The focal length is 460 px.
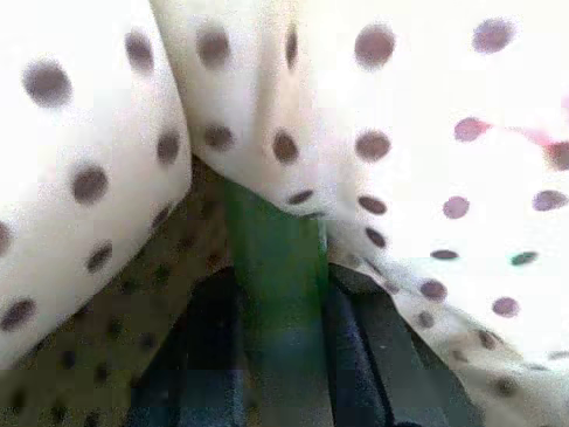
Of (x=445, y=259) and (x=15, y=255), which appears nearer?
(x=15, y=255)

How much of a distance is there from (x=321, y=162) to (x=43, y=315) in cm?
4.6

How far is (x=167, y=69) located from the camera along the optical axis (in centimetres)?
5.9

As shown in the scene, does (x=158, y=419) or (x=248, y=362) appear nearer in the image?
(x=158, y=419)

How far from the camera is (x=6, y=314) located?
2.26 inches

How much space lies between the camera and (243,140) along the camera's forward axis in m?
0.068

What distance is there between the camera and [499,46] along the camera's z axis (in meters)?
0.060

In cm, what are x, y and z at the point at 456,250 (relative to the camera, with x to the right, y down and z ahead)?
(2.8, 0.6, 7.7)

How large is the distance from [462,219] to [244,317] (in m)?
0.040

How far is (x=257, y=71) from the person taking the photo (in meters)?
0.060

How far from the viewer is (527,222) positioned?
0.073 metres

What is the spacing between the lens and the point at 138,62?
0.184 feet

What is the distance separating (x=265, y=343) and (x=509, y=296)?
44 mm

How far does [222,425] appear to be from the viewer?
0.059 meters

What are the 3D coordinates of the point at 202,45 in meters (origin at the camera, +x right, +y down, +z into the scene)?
(-0.011, -0.023, 0.065)

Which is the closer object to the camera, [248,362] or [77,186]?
[77,186]

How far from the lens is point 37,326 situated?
0.209ft

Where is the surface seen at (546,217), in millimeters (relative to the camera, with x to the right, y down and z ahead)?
(39, 1, 72)

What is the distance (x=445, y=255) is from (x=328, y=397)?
1.39 inches

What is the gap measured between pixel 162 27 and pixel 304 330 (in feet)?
0.182
